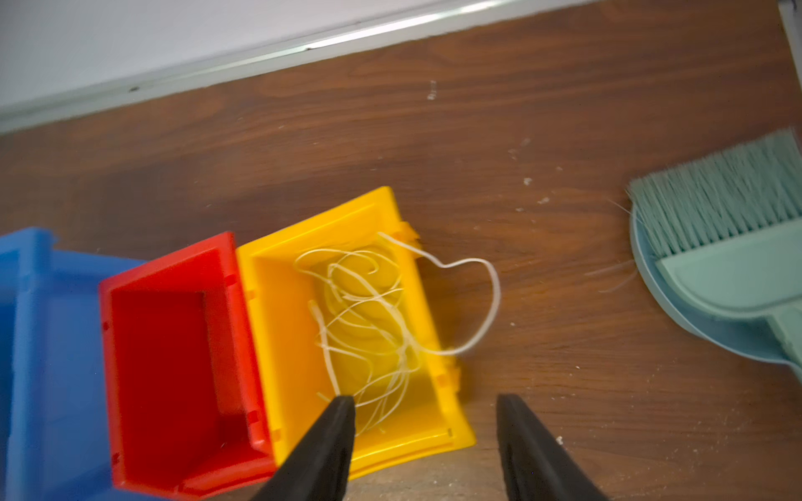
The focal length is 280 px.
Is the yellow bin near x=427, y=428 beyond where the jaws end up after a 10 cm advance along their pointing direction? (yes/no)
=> no
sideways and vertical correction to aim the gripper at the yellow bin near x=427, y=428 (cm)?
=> Move 0.9 cm right and 10.6 cm down to align with the yellow bin near x=427, y=428.
